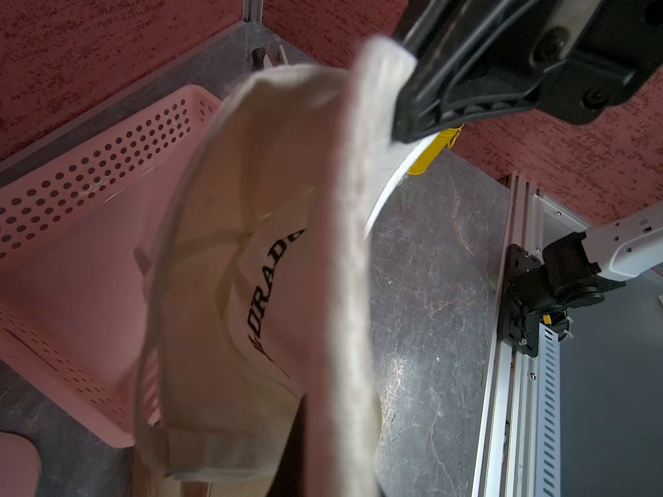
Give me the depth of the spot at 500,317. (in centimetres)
Estimated at 48.9 centimetres.
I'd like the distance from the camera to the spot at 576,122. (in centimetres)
It's 11.4 centimetres away.
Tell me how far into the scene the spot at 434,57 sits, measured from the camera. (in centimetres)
I'd estimate 7.1 centimetres.
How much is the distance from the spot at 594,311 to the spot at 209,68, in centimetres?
Looks like 88.1 centimetres.
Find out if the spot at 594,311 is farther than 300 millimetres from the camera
yep
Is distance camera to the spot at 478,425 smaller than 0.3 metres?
nope
